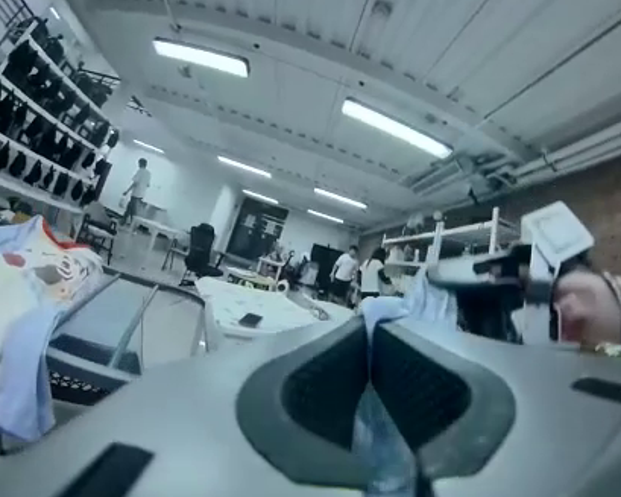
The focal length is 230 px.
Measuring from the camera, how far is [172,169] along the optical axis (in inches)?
187.93

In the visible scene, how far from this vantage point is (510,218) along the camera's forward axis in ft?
7.051

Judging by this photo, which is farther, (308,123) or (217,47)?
(308,123)

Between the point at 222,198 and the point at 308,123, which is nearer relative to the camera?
the point at 308,123

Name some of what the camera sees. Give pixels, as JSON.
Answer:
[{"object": "cloth", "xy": [386, 456]}]

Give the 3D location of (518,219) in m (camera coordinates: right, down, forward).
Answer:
(2.460, -0.244, 2.022)

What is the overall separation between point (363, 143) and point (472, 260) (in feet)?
10.925

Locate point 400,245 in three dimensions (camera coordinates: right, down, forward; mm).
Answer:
(1658, -20, 4074)

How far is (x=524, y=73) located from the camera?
965mm

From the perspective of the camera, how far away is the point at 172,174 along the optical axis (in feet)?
15.705

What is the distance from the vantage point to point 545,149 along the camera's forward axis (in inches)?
50.84

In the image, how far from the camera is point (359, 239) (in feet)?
18.015

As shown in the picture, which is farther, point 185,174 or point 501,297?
point 185,174

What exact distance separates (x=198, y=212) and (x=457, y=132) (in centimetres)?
508.1

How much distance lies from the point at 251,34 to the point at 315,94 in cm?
106.2

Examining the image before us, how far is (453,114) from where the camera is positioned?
163.7cm

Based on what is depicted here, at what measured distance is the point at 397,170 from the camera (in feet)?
11.737

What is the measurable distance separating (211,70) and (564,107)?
4096 millimetres
